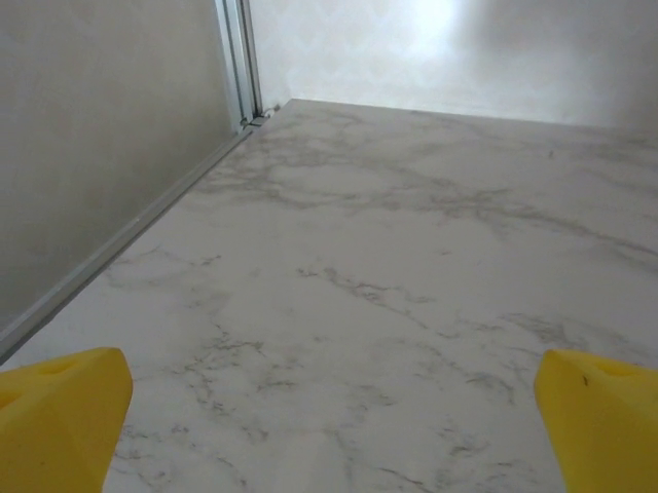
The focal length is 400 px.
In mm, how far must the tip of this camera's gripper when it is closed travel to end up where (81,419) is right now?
53

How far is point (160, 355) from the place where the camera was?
240 mm

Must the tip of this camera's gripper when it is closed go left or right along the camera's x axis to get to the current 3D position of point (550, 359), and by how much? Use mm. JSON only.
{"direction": "right", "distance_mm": 49}

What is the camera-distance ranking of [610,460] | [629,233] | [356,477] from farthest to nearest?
[629,233] → [356,477] → [610,460]

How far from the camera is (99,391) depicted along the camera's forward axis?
0.277 feet

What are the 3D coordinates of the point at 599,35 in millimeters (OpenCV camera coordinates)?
(283, -218, 414)

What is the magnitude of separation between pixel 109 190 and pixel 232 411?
276 millimetres

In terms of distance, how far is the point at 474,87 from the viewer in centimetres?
48.5

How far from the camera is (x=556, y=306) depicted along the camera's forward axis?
260 mm

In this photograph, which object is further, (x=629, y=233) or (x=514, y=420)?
(x=629, y=233)

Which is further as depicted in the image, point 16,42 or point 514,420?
point 16,42

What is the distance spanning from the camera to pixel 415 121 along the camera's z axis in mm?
493

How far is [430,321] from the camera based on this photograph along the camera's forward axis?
254 millimetres

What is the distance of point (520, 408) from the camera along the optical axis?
20.7 centimetres

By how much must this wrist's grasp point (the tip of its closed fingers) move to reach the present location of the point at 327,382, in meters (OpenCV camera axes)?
(-0.001, 0.047, 0.128)

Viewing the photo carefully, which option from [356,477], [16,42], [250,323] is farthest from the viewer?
[16,42]

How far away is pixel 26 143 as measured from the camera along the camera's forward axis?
0.991 feet

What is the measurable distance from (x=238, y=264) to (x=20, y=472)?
23.8 centimetres

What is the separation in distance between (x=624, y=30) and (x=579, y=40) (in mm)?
39

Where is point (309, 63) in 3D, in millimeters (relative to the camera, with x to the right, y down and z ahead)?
(-23, -240, 530)

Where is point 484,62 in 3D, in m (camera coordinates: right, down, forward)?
(0.182, -0.212, 0.464)

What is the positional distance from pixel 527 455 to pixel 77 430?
19.3 cm

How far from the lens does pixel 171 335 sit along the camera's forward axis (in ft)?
0.824

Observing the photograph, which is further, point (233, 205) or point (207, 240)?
point (233, 205)

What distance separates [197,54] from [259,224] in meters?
0.274

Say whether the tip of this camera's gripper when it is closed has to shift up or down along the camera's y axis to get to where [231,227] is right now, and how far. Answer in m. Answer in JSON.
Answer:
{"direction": "up", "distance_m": 0.044}

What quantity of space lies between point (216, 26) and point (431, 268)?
42.1cm
